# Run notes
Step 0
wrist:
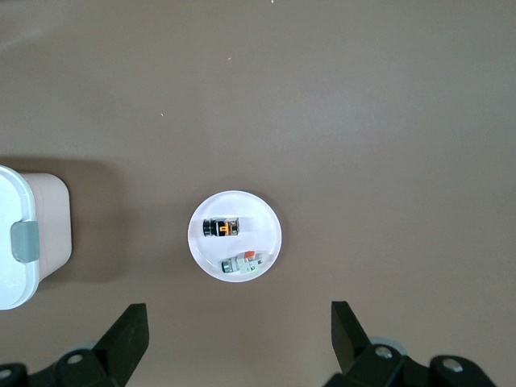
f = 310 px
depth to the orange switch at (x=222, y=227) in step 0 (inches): 22.9
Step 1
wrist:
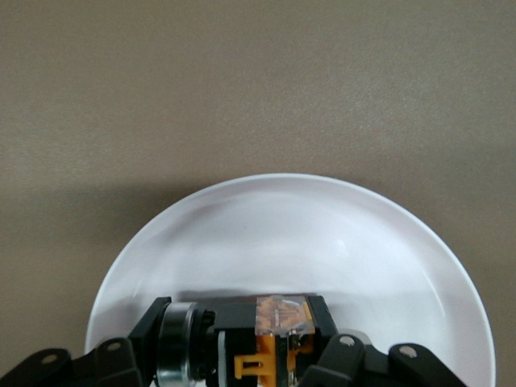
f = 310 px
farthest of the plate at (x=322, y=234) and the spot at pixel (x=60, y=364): plate at (x=322, y=234)
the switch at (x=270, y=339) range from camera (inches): 4.4
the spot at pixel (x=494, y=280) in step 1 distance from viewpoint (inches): 5.9
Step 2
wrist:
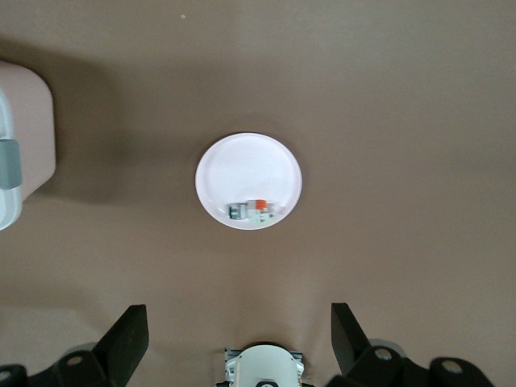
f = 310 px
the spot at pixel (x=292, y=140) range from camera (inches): 20.9
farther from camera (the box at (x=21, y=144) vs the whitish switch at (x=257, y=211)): whitish switch
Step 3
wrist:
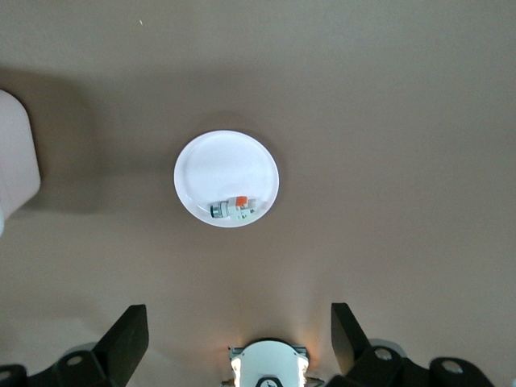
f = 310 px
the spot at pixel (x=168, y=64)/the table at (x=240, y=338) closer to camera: spot at pixel (x=168, y=64)
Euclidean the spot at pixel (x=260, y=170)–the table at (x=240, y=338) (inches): 16.9
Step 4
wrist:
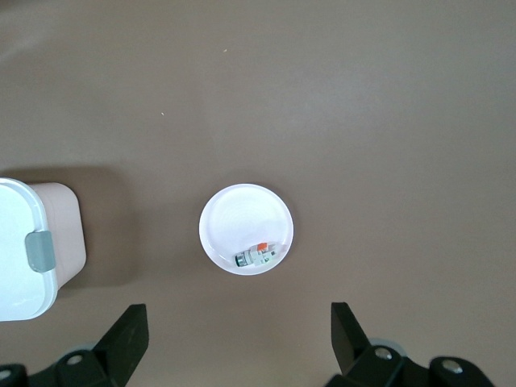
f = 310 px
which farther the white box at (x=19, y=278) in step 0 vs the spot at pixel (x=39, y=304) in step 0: spot at pixel (x=39, y=304) in step 0
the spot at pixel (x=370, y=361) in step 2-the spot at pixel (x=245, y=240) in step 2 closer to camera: spot at pixel (x=370, y=361) in step 2
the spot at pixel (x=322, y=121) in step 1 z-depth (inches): 5.8
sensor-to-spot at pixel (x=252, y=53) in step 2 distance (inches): 18.6
